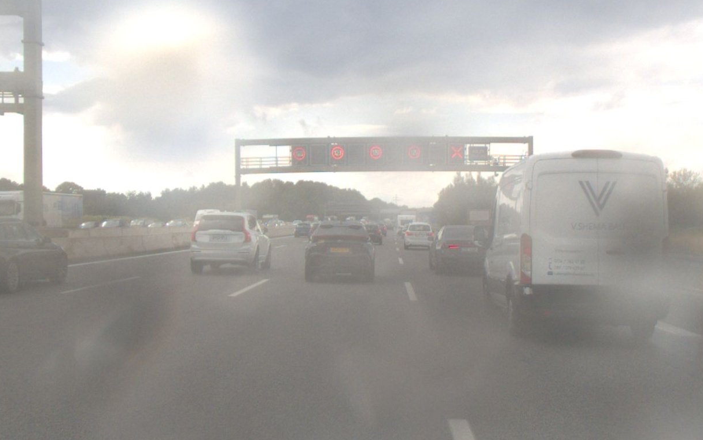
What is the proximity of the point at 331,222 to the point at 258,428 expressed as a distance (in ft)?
51.8

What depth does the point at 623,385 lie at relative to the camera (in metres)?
9.22

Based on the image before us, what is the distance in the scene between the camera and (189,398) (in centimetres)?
811

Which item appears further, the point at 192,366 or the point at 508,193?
the point at 508,193

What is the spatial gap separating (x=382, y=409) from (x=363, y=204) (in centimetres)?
1518

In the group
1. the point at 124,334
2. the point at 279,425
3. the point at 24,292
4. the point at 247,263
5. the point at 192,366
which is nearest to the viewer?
the point at 279,425

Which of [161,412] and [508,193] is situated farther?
[508,193]

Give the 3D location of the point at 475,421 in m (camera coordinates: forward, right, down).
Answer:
(7.40, 0.98, 1.52)

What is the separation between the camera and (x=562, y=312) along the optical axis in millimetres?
11357

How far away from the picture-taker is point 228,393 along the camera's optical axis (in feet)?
27.6

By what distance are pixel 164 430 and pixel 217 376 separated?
2488mm

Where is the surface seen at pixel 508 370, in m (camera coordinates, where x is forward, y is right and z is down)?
(9.99, 1.68, 1.54)

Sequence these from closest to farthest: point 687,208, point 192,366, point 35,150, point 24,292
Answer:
point 192,366
point 687,208
point 24,292
point 35,150

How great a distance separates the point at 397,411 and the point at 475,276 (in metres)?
20.3

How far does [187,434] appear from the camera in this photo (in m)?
6.87

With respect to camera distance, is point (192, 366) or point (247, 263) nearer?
point (192, 366)

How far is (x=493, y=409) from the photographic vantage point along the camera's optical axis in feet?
25.9

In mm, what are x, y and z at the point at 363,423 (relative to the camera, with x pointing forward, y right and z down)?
(7255, 94, 1503)

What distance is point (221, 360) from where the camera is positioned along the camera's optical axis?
10.4 metres

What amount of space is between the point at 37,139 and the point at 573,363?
29.9 metres

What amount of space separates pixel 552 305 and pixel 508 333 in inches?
78.4

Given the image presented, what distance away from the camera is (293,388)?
341 inches

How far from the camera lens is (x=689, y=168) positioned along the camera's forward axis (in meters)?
11.5
